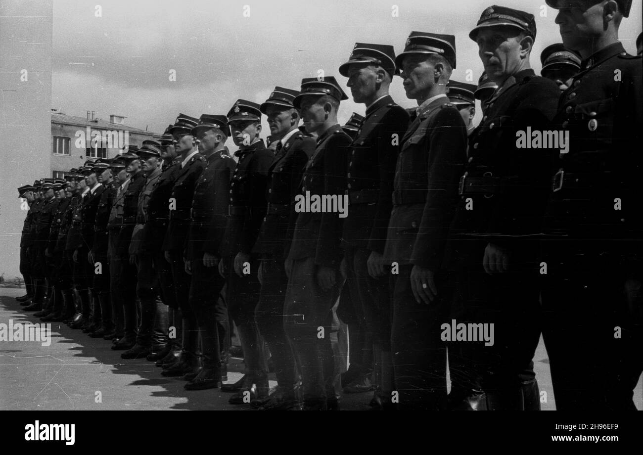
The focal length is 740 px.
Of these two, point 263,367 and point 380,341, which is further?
point 263,367

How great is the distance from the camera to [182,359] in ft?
20.2

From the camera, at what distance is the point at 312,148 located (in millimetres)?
4980

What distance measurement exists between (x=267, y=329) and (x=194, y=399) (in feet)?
2.77

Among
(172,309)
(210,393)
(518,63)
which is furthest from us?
(172,309)

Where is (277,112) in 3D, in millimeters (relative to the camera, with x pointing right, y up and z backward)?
(-306, 798, -5133)

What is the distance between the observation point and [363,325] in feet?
15.2

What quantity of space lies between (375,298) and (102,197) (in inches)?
188

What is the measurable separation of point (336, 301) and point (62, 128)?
7.49 feet

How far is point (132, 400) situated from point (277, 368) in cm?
97

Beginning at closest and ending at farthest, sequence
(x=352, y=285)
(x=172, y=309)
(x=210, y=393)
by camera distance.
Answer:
1. (x=352, y=285)
2. (x=210, y=393)
3. (x=172, y=309)

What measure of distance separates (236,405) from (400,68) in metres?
2.50

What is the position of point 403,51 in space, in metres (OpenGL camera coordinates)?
(0.48, 1.03, -4.34)

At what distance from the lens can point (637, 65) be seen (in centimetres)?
345

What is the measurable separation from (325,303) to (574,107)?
1959 mm

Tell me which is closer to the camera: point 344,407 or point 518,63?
point 518,63

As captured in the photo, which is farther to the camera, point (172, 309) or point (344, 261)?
point (172, 309)

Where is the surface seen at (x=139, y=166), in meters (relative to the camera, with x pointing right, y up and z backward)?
(-1.84, 0.61, -7.51)

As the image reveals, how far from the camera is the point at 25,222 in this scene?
5.30 metres

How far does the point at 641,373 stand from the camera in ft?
11.9

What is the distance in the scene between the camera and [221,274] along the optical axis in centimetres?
561

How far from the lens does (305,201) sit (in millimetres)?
4777

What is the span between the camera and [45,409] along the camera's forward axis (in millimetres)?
4621
